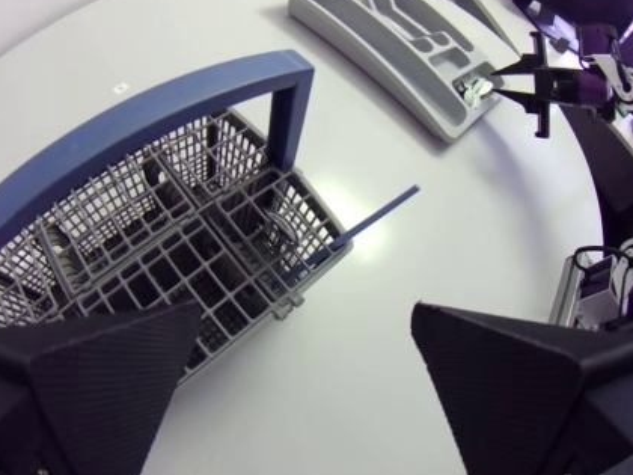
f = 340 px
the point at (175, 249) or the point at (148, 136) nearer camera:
the point at (148, 136)
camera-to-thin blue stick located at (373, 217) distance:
18.3 centimeters
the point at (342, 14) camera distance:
48.0 centimeters
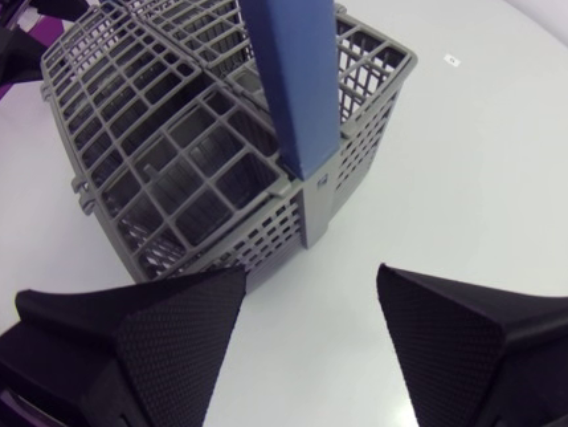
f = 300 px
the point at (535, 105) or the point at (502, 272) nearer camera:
the point at (502, 272)
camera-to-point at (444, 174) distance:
21.9 centimeters
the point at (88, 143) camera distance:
11.6 centimeters
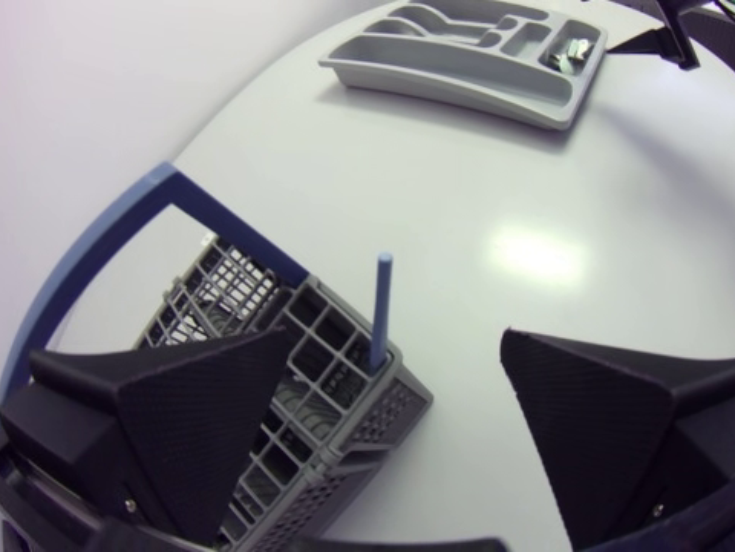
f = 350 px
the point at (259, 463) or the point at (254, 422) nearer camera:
the point at (254, 422)
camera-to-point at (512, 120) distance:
33.5 centimeters
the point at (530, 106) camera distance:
28.8 centimeters
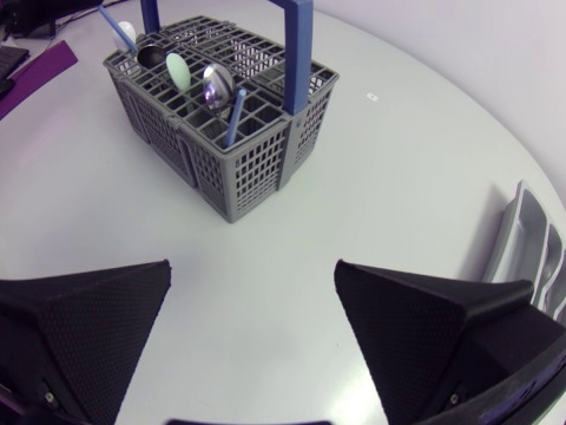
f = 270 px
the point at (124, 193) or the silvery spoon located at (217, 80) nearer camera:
the silvery spoon located at (217, 80)
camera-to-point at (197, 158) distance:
21.4 centimeters
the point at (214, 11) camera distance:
52.3 centimeters
